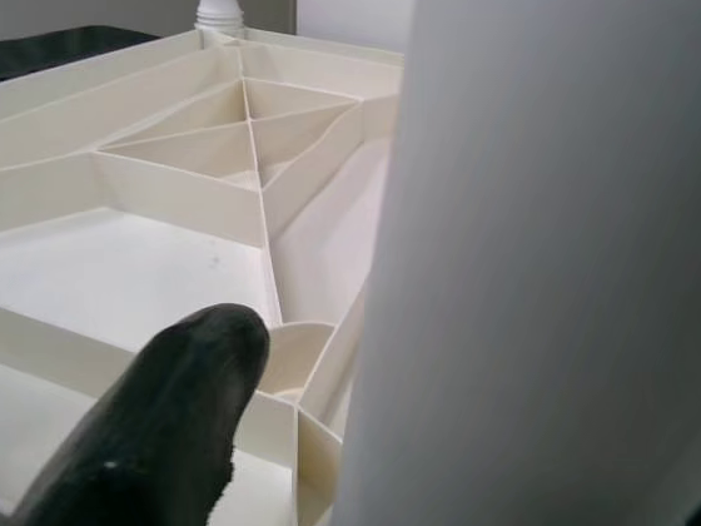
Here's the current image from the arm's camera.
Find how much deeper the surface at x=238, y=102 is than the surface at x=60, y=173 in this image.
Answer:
5.0 inches.
